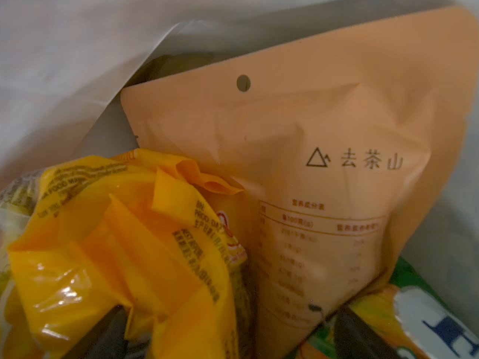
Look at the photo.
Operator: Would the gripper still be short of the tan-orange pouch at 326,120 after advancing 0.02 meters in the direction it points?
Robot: yes
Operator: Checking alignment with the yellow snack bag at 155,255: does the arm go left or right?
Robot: left
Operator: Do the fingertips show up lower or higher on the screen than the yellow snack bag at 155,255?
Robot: lower
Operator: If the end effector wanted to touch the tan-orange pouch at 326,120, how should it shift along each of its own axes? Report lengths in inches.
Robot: right 1.6 inches; up 2.4 inches; forward 1.6 inches
